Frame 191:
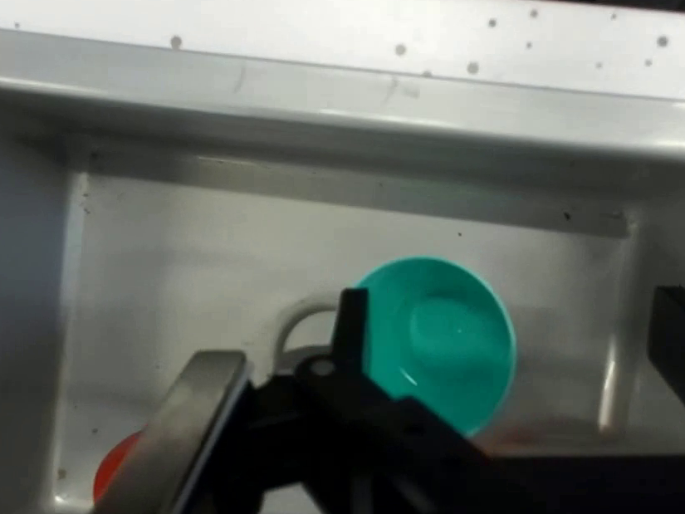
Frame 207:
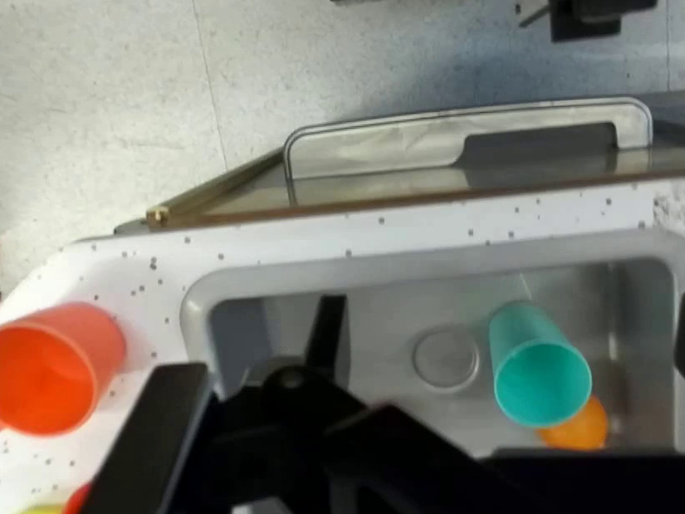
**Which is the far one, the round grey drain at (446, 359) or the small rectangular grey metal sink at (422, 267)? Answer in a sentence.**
It's the round grey drain.

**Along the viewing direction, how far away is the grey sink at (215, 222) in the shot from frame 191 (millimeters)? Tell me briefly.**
Looks like 234mm.

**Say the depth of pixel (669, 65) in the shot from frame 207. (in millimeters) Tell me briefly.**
Roughly 732mm.

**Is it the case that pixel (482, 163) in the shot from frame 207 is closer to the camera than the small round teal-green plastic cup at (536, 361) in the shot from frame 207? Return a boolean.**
False

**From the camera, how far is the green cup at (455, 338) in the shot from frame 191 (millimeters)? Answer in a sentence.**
I'd estimate 201mm.

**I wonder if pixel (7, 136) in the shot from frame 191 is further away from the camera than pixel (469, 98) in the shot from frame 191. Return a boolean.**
True

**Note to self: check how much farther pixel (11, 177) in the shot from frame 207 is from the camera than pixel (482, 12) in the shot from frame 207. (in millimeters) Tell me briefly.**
175mm more distance.

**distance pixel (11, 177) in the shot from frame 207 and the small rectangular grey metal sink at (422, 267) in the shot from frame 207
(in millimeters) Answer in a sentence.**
I'd say 829mm.

